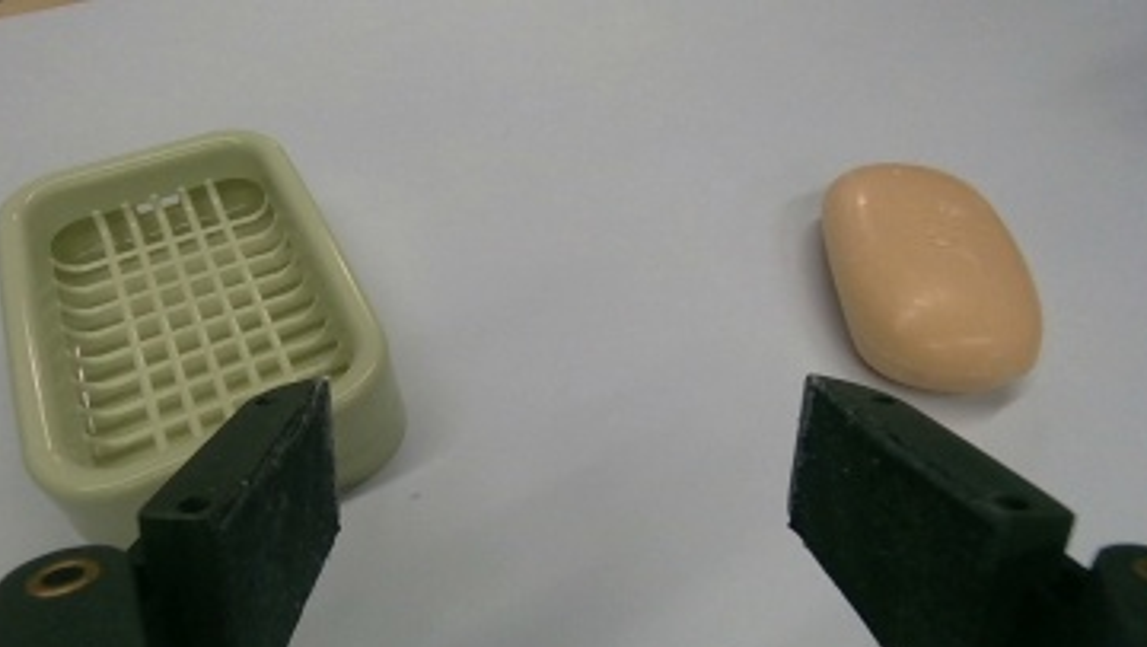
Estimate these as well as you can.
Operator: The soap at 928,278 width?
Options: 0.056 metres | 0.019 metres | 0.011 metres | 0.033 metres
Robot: 0.056 metres
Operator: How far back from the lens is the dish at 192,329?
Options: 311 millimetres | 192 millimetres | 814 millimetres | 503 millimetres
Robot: 192 millimetres
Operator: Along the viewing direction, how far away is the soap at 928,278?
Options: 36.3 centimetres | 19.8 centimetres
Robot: 19.8 centimetres
